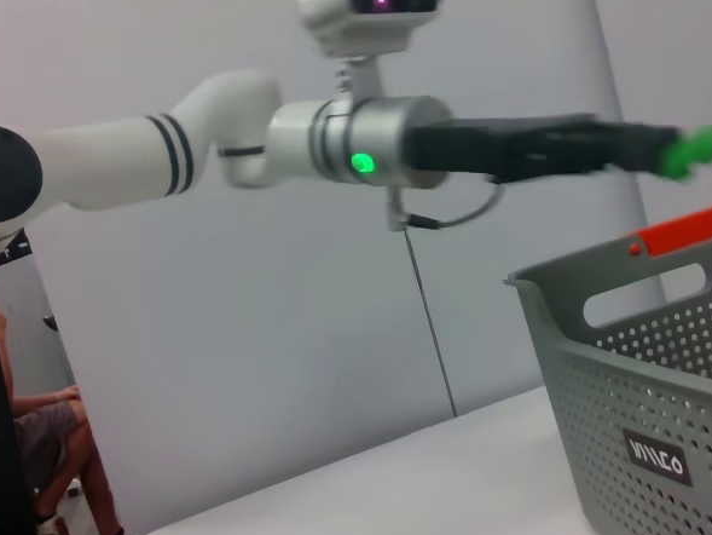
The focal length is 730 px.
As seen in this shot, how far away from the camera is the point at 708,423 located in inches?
13.78

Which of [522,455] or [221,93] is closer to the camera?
[221,93]

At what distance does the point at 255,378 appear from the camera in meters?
0.826

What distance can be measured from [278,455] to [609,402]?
486 millimetres

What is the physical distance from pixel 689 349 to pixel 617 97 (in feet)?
1.316

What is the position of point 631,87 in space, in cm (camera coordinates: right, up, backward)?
(31.6, 20.6, -84.5)

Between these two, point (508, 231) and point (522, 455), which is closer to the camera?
point (522, 455)

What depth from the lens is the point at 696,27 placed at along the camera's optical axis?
2.364ft

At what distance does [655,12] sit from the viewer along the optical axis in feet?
2.523

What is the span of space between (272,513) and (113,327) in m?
0.259

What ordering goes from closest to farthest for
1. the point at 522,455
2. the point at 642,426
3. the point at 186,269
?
the point at 642,426 < the point at 522,455 < the point at 186,269

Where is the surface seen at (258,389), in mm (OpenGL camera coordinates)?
(-110, -137, -827)

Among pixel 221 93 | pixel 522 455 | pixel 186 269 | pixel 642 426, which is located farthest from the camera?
pixel 186 269

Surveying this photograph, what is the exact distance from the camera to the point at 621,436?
43.2cm

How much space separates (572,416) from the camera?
49.5 centimetres

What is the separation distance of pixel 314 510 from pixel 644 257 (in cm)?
38.0

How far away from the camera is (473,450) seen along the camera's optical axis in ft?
2.449

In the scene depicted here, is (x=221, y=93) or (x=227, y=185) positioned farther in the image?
(x=227, y=185)

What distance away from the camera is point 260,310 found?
822mm

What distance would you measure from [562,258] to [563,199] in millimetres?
347

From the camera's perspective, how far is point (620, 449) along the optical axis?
43.9 centimetres

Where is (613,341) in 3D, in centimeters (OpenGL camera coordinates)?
(20.5, -5.9, -58.7)

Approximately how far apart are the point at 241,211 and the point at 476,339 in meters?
0.322
